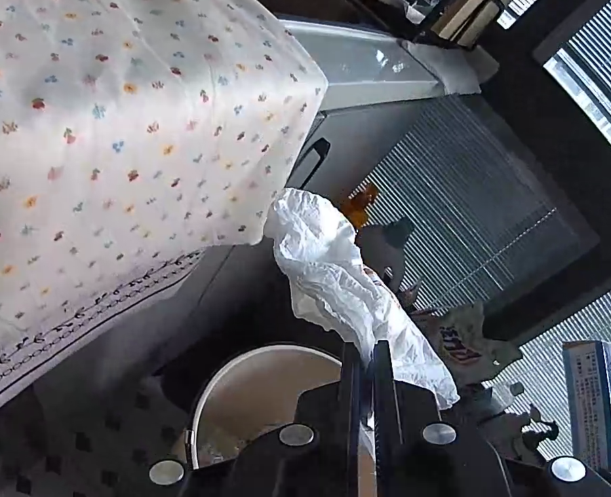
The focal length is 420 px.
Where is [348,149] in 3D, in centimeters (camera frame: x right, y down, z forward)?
(5.8, -13.8, 56.9)

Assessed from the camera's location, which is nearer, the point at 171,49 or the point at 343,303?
the point at 343,303

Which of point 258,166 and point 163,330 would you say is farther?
point 163,330

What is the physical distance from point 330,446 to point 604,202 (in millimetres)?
822

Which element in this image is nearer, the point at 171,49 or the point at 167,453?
the point at 171,49

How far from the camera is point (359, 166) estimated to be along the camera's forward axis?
2.244 ft

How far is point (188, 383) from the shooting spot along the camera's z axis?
41.62 inches

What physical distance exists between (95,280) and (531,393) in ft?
3.219

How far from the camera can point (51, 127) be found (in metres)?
0.164

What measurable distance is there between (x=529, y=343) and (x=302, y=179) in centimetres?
69.2

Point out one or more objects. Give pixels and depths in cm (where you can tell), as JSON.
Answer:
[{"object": "floral tablecloth", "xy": [23, 119], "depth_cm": 15.3}, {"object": "crumpled white wrapper", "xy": [340, 277], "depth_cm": 14.4}, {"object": "box", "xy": [601, 404], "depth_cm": 14.7}, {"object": "cream trash bucket", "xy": [226, 392]}]

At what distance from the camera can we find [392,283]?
0.892 meters

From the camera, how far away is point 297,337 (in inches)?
43.38

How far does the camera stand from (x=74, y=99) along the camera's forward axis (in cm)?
17.5

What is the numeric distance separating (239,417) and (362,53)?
0.512m

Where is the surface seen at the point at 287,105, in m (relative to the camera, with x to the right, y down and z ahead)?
(-0.016, -0.107, 0.303)

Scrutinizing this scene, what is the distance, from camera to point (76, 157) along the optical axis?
0.597 feet

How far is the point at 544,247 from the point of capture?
2.518 feet
